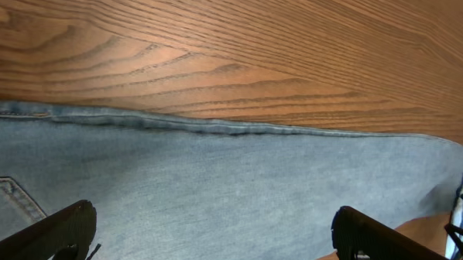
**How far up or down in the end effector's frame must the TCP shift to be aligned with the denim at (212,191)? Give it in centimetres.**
In the gripper frame, the vertical correction needed to align with the denim at (212,191) is 11.0 centimetres down.

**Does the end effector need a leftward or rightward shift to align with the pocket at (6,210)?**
Left, as far as I can tell.

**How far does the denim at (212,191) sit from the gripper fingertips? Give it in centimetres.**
Approximately 17.9 centimetres.

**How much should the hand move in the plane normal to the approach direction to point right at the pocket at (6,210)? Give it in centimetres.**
Shift 16.4 centimetres to the left and 7.3 centimetres down.

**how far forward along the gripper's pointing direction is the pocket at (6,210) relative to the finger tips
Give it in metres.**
0.075 metres more.

